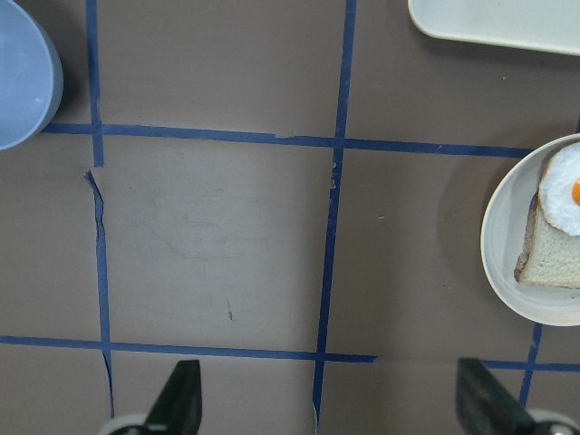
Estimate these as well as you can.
The bread sideways from the fingers: how far? Reply in plain English. The left-right offset of the bread with respect to the end effector is 9.8 inches to the right.
Along the direction of approach, how far does the bread lie ahead of the tips? Reply in plain English. The approach-axis offset between the TCP and the bread is 10.5 inches.
